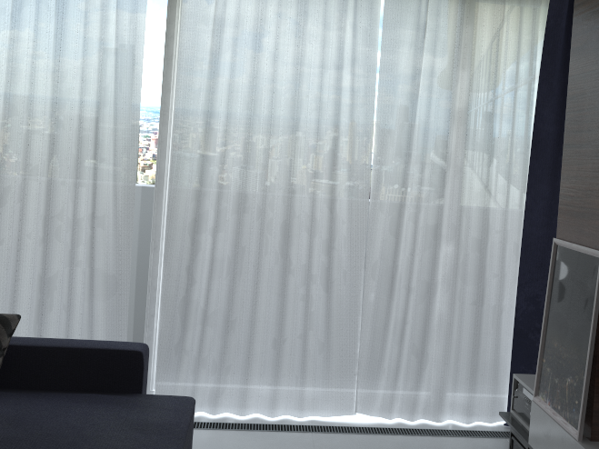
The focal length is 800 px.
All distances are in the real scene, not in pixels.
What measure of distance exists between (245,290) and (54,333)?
3.50 feet

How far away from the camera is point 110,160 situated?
14.8ft

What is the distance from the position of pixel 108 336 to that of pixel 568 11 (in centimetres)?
320

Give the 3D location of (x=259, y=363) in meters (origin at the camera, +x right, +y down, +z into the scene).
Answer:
(-0.22, 0.77, 4.60)

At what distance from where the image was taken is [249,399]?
180 inches

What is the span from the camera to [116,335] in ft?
15.0

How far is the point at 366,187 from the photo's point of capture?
451cm

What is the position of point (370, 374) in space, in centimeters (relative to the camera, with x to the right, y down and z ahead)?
(41, 85, 461)

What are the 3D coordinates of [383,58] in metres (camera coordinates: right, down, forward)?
(0.47, -0.93, 4.46)

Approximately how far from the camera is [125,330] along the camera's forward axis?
15.0 feet

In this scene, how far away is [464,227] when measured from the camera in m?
4.57

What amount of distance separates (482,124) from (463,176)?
320 mm

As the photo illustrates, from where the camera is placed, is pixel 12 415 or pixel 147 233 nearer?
pixel 12 415

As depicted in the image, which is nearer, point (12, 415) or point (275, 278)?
point (12, 415)

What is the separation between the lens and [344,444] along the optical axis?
425 centimetres

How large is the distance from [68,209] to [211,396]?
1.30m

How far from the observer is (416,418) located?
463 centimetres

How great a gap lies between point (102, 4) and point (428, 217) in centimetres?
215

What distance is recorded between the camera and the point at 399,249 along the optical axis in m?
4.52

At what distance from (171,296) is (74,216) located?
684 mm
